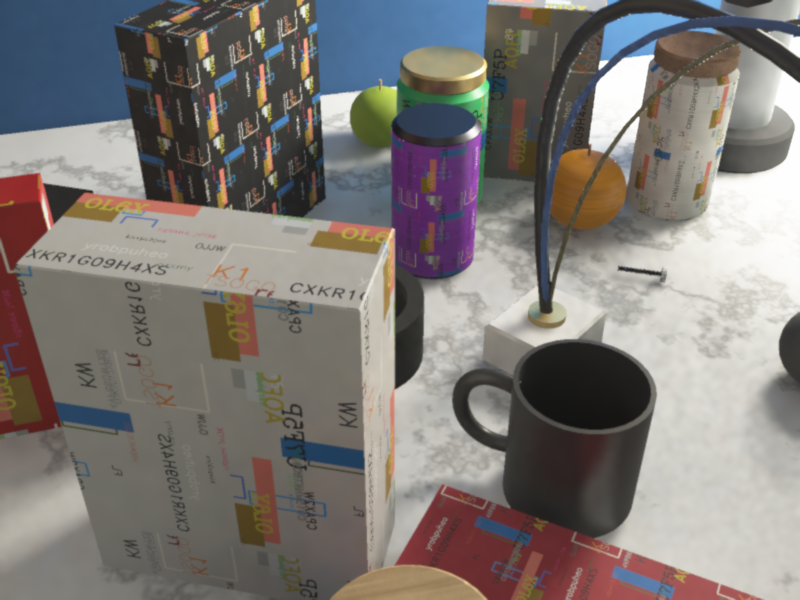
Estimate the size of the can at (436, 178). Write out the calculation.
Physical size ≈ 13.3 cm
Endpoints: (436, 103), (436, 278)
Apparent size = 278 - 103 = 175 px
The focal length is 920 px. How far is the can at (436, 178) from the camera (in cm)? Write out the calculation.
Depth = focal length · physical size / apparent size = 920 · 13.3 / 175 = 69.9 cm
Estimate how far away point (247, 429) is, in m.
0.416
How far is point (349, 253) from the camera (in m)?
0.394
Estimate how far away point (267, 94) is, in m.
0.696
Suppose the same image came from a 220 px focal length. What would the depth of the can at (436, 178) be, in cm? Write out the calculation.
Depth = focal length · physical size / apparent size = 220 · 13.3 / 175 = 16.7 cm
